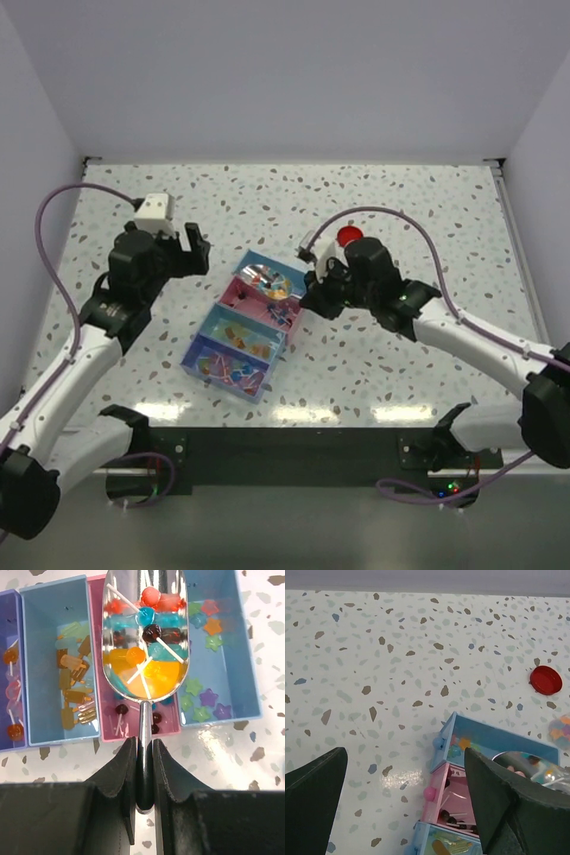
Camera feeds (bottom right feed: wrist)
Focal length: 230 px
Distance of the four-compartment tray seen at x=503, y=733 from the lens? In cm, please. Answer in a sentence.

The four-compartment tray seen at x=503, y=733 sits 33.9 centimeters from the camera.

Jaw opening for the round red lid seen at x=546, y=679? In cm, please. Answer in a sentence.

From the image, the width of the round red lid seen at x=546, y=679 is estimated at 6.5 centimeters.

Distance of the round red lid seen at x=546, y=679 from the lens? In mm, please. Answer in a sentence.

The z-distance from the camera to the round red lid seen at x=546, y=679 is 475 millimeters.

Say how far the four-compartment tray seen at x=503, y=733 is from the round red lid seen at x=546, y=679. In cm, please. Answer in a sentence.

Measured point to point, the four-compartment tray seen at x=503, y=733 and the round red lid seen at x=546, y=679 are 22.0 centimeters apart.

